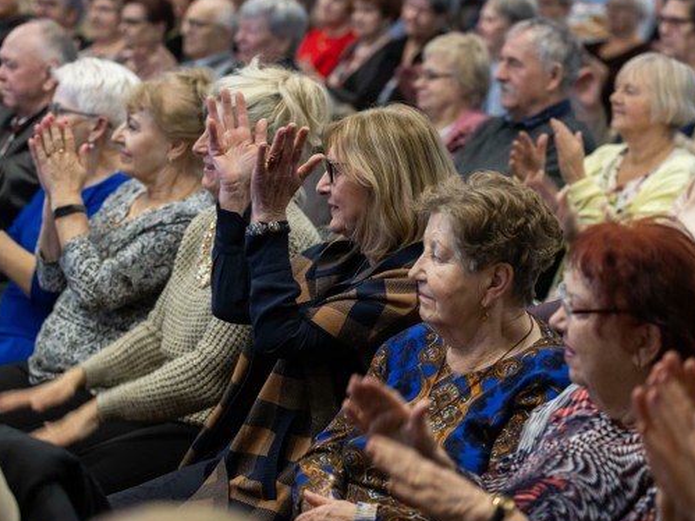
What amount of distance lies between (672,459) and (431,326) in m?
1.64

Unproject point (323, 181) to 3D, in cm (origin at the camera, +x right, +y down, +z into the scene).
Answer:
(-5, -18, 568)

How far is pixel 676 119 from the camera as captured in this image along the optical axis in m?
8.62

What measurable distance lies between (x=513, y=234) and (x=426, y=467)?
1160 millimetres

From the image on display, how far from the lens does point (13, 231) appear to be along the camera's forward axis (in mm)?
8122

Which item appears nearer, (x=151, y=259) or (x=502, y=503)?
(x=502, y=503)

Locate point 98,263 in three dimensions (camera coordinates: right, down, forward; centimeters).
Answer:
(-68, 1, 672)

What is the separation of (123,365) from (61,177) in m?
0.96

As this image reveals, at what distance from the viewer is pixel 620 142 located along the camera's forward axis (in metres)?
10.3

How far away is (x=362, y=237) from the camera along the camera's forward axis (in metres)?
5.52

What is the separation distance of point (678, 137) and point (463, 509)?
604 centimetres

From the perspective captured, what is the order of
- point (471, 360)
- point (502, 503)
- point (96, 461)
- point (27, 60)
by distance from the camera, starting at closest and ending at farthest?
point (502, 503), point (471, 360), point (96, 461), point (27, 60)

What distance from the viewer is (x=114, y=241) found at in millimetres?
6878

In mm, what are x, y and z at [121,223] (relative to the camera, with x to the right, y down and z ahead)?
(-644, -105, 7041)

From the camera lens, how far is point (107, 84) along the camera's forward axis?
8.02m

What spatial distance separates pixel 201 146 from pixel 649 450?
127 inches

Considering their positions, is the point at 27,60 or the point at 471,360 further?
the point at 27,60

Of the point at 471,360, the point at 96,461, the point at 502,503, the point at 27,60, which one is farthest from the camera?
the point at 27,60

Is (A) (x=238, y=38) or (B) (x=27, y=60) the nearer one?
(B) (x=27, y=60)

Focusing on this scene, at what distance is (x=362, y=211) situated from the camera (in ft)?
17.9

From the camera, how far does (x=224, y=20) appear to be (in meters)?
13.3

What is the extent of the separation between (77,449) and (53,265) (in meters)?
1.04

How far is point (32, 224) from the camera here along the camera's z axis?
7.97m
